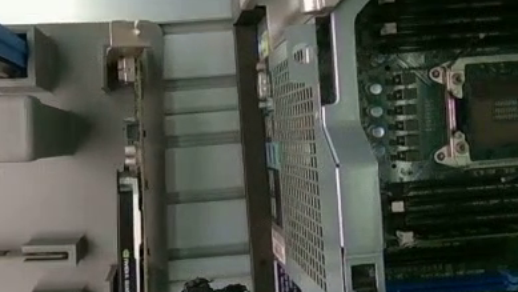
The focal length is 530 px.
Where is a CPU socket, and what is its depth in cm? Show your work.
Location: (504, 100)
Opposite edges: (498, 55), (505, 164)
Span in the image = √((505 − 498)² + (164 − 55)²) = 109 px
Real span ≈ 7.4 cm
Distance = focal length × real span / span in the image = 530 × 7.4 / 109 = 36.0 cm
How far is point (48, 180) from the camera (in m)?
0.36
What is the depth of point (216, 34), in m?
0.37
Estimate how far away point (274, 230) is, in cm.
34.0
